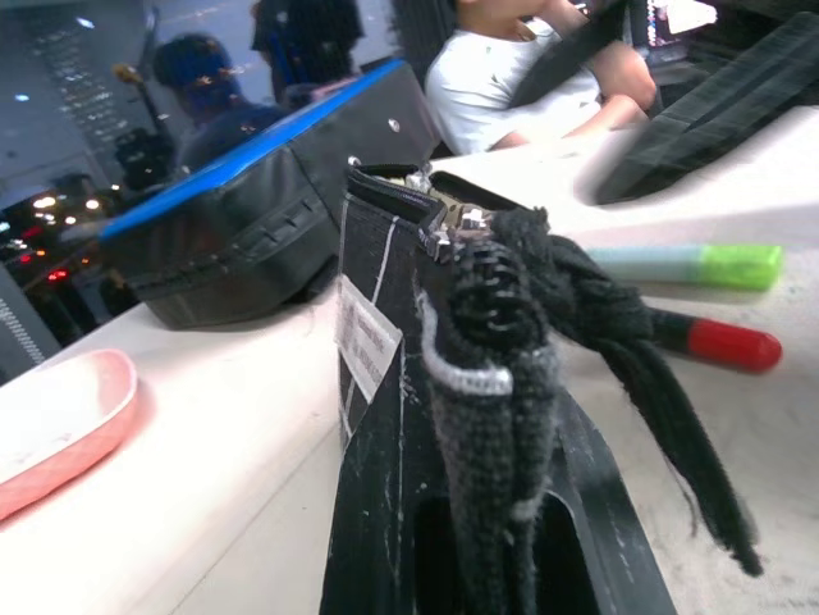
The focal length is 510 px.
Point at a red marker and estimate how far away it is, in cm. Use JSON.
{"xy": [726, 345], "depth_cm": 22.3}
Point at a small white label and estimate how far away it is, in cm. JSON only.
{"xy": [367, 340], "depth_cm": 14.3}
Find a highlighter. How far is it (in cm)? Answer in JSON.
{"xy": [744, 268], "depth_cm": 26.7}
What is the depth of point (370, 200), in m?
0.150
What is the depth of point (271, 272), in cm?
41.1
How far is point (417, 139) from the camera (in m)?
0.585
